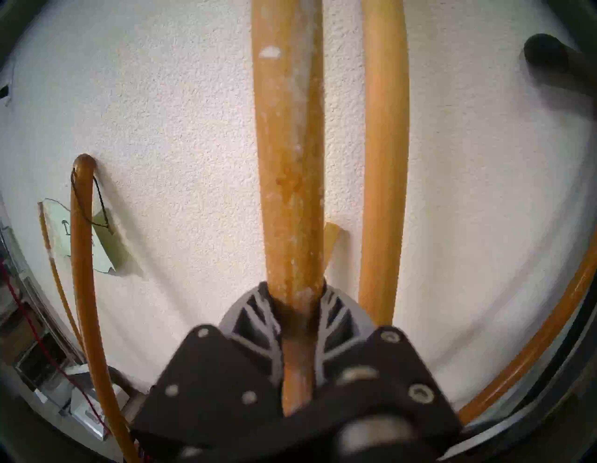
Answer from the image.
In this photo, of the paint-speckled pole @ (287,162) and the plain yellow stick @ (384,162), the more distant one is the plain yellow stick.
In this photo, of point (479,327) and point (277,82), the more distant one is point (479,327).
In this photo, of point (380,337) and point (241,21), the more distant one is point (241,21).
In this photo, of point (357,326) and point (359,222), the more distant one is point (359,222).
The photo places point (241,51) at a depth of 7.8 inches.
As the crow flies, the plain yellow stick @ (384,162) to the paint-speckled pole @ (287,162) is 3.9 inches.
